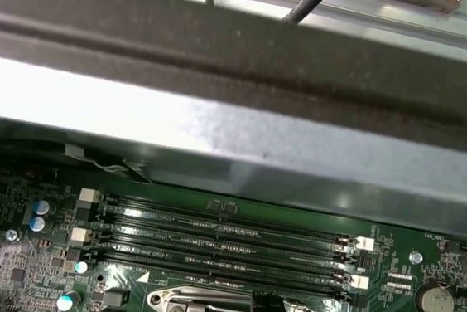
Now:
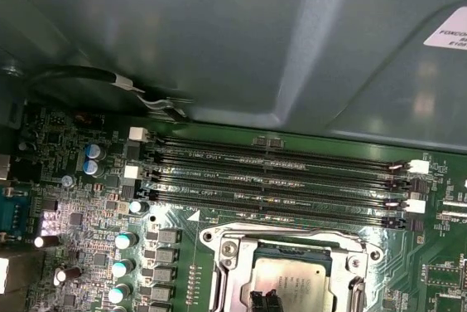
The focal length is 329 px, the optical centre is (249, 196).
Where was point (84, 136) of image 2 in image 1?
[35, 189]
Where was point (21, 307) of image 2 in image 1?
out of view
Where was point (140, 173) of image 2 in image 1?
[88, 235]
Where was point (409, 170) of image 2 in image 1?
[356, 245]
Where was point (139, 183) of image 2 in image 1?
[86, 245]
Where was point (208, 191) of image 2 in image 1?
[159, 252]
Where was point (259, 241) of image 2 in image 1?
[207, 307]
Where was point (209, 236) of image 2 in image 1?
[156, 298]
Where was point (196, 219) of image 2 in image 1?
[145, 280]
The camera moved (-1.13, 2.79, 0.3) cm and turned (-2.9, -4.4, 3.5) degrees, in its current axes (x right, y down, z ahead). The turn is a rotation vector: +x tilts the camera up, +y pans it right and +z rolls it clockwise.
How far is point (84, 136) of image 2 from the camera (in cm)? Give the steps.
In image 1: (35, 189)
Lens distortion: small
With the camera's turn undone = (35, 189) rotated by (2.9, 4.4, -3.5) degrees = (69, 185)
Shift in y = 185 - 136 = 49 px
Pixels from centre = 185 - 196 = -11 px
Depth = (focal length * move down - pixels from centre * move ahead) / shift = (329 * 2.79 - (-11) * 0.3) / 49 = (917.91 - (-3.3)) / 49 = 921.21 / 49 = 18.8 cm
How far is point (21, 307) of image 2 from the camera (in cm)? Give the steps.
In image 1: out of view, so can't triangulate
Estimated depth ~ 18.0 cm
